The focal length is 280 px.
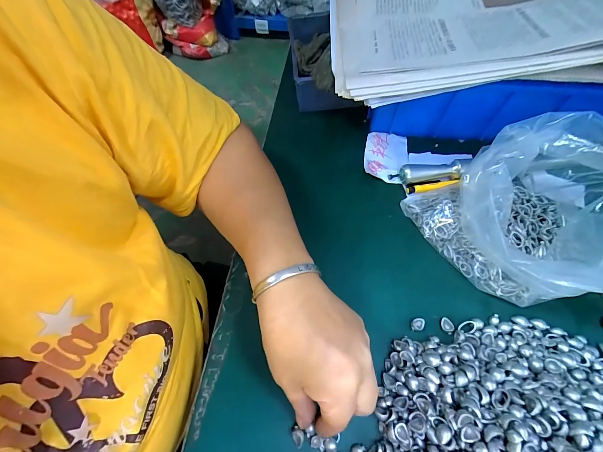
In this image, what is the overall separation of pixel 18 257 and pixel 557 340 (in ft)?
1.217

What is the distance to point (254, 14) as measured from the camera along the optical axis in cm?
185.8

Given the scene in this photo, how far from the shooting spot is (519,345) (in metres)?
0.229

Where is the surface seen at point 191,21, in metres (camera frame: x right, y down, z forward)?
(-0.716, -1.340, 1.811)

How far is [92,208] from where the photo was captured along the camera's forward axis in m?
0.154

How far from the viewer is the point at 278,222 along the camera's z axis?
0.226 meters

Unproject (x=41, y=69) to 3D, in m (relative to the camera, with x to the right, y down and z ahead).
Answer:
(-0.115, -0.070, 0.123)

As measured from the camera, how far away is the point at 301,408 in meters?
0.203

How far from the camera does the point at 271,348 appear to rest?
0.184 meters

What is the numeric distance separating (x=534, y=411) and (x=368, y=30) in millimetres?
358

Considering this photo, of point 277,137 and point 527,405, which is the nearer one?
point 527,405

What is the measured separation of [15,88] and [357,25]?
0.301m

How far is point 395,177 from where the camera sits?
1.052 ft

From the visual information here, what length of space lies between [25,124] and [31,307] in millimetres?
87

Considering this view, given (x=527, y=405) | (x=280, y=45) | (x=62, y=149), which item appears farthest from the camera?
(x=280, y=45)

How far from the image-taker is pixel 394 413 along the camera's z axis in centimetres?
21.5

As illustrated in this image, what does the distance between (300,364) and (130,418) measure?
0.120 meters

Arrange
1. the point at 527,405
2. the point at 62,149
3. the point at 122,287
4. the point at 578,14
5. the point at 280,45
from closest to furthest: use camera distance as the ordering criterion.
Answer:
the point at 62,149 < the point at 122,287 < the point at 527,405 < the point at 578,14 < the point at 280,45

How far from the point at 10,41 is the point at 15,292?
109 mm

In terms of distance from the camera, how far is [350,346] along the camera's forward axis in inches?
7.04

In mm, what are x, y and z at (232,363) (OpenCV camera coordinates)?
(-60, 119, 241)

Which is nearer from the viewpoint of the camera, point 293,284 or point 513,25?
point 293,284
